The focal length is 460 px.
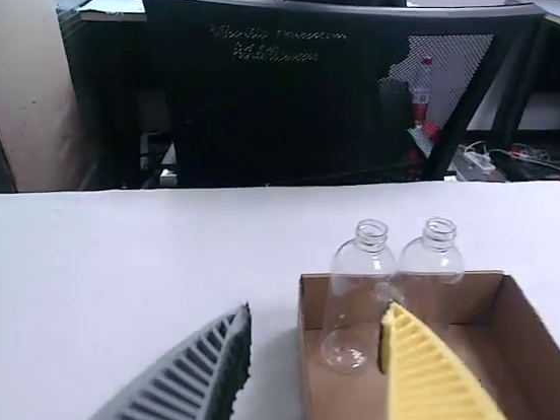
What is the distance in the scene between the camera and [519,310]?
1.044ft

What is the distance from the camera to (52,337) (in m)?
0.341

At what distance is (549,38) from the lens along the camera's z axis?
218.8 cm

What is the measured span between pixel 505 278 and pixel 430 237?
3.76 inches

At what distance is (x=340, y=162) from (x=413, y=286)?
45.6cm

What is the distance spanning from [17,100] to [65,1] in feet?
1.928

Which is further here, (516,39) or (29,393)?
(516,39)

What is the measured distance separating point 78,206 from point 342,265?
335 millimetres

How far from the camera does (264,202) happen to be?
1.654ft

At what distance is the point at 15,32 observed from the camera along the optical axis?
108.5 centimetres

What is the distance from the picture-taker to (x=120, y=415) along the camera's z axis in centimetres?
8.3

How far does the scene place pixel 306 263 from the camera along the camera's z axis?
41.5 cm

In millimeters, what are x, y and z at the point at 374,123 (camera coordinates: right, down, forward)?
(142, -129, 685)

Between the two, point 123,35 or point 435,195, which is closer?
point 435,195

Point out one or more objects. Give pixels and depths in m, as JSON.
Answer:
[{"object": "box", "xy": [541, 349], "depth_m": 0.297}]

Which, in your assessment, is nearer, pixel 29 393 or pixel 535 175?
pixel 29 393

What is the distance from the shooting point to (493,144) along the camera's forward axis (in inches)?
101.44

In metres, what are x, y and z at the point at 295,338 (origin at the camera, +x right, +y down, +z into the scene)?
(0.012, 0.096, 0.340)
